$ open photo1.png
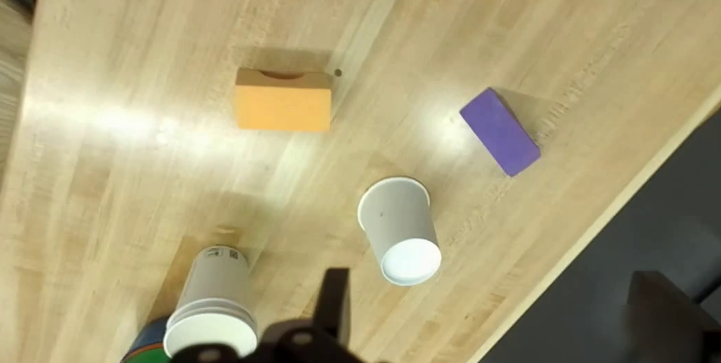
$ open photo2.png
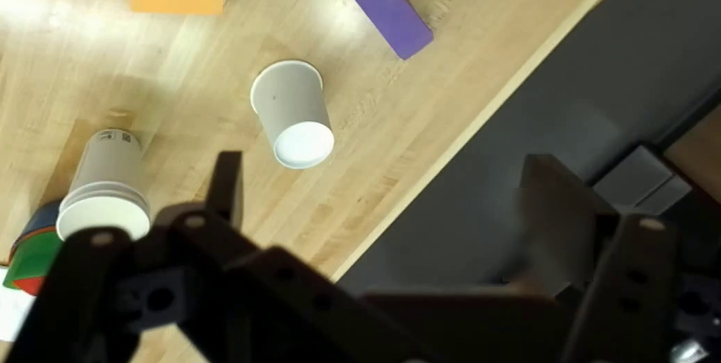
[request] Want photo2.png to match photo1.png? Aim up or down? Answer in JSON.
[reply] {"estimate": "up"}
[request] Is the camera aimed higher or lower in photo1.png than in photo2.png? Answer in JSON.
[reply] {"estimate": "higher"}
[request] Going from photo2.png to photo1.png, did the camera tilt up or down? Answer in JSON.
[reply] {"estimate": "up"}
